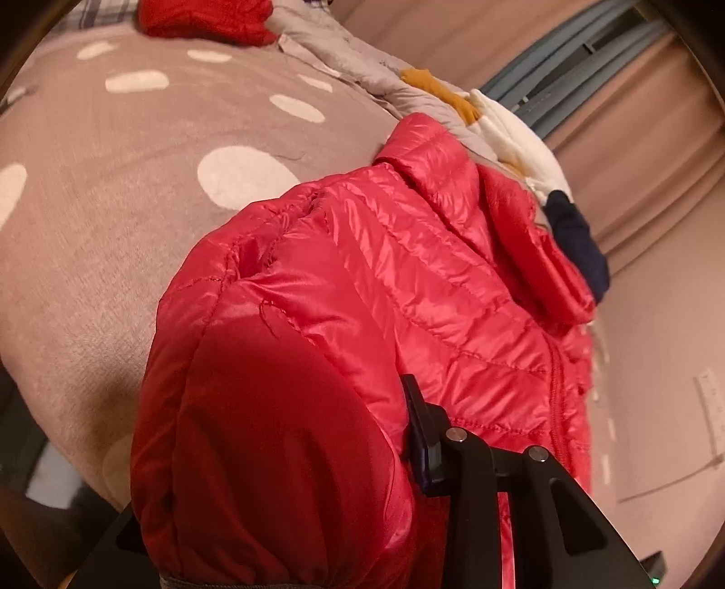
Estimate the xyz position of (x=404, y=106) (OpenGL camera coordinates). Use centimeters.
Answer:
(9.2, 44.3, -48.5)

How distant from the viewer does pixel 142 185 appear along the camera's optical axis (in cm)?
9.8

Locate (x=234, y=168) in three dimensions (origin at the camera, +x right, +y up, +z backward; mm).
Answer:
(-77, 86, -141)

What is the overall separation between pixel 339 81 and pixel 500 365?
58.2 cm

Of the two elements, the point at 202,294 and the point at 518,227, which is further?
the point at 518,227

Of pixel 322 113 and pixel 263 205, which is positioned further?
pixel 322 113

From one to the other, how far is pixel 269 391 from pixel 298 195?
0.325 feet

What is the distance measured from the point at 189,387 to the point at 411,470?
0.217 ft

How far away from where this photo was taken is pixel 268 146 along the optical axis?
173mm

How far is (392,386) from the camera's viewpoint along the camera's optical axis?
93 millimetres

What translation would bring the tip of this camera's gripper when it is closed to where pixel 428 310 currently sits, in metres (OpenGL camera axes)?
(0.033, 0.035, -0.005)

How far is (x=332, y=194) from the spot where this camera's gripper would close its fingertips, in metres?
0.10

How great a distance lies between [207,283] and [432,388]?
0.10m

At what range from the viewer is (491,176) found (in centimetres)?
25.3

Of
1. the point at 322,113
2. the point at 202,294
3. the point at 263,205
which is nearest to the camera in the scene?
the point at 202,294

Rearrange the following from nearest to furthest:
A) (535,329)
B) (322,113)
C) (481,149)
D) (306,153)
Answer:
(535,329), (306,153), (322,113), (481,149)

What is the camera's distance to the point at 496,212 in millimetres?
229

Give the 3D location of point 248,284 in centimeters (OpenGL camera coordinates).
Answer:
(-3.5, 0.8, -8.2)

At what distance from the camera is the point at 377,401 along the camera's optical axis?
0.08 m

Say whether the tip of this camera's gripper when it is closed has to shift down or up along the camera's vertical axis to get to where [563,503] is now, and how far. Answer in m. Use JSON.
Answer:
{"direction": "down", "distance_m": 0.019}

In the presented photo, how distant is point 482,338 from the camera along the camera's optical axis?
0.465 feet

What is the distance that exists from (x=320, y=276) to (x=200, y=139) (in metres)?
0.14

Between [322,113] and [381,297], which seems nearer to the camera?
[381,297]

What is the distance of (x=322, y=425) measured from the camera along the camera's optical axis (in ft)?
0.20

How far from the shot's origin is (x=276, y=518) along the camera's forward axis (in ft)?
0.14

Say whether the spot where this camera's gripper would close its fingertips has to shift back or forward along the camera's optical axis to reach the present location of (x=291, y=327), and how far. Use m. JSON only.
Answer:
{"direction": "back", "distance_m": 0.051}

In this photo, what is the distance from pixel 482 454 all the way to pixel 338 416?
0.141ft
